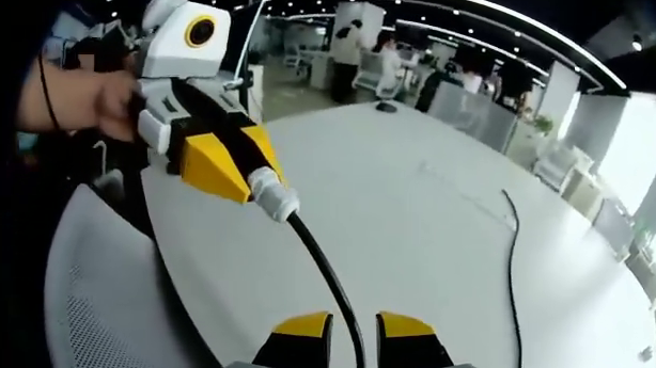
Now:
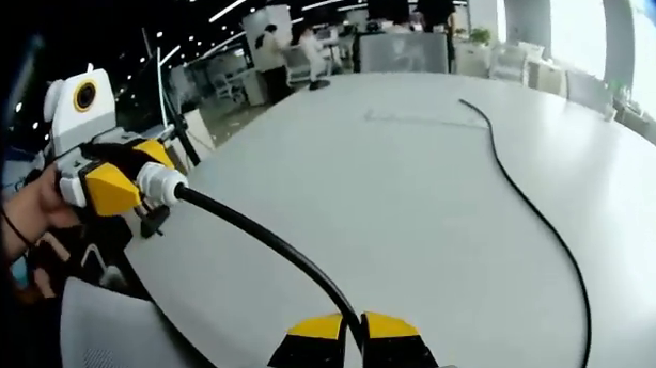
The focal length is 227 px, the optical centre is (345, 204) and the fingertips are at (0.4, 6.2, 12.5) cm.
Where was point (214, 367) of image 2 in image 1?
[196, 332]
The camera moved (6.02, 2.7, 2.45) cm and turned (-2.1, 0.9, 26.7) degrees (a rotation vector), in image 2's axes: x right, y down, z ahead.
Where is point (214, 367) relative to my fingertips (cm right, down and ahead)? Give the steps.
Same point in image 1: (196, 332)
Lens distortion: too large to triangulate
Estimated depth: about 17.7 cm
Right of the camera: about -15.2 cm
Down from the camera: about 18.9 cm
Offset = (right, down, depth) - fingertips = (-15.2, 18.9, 17.7) - (0.4, 6.2, 12.5) = (-15.6, 12.7, 5.2) cm
Would the fingertips close on that exact spot? no
